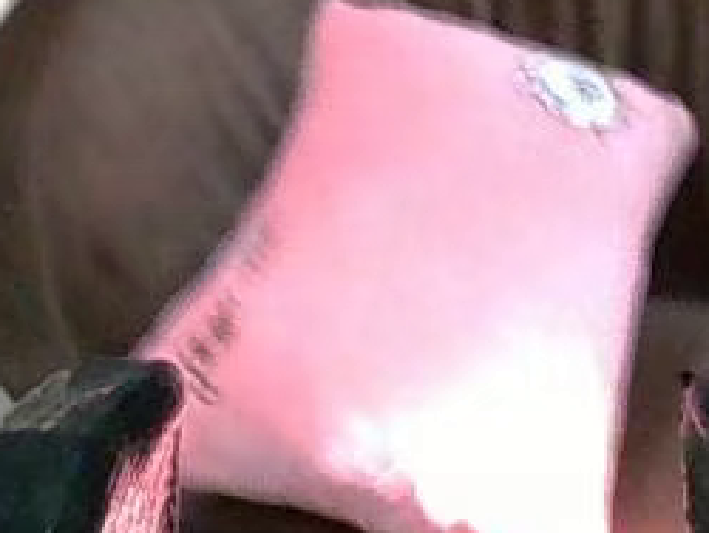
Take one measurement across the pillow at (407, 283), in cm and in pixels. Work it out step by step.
True size ≈ 23.8 cm
Edges: (237, 228), (630, 357)
Apparent size = sqrt((630 - 237)^2 + (357 - 228)^2) = 414 px
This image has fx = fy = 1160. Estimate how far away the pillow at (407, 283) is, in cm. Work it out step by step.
Distance from the camera = focal length * true size / apparent size = 1160 * 23.8 / 414 = 66.7 cm
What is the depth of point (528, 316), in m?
0.617
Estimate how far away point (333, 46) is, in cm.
80.1
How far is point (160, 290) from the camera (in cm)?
76.8
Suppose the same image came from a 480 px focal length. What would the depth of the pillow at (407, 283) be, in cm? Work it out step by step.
Distance from the camera = focal length * true size / apparent size = 480 * 23.8 / 414 = 27.6 cm
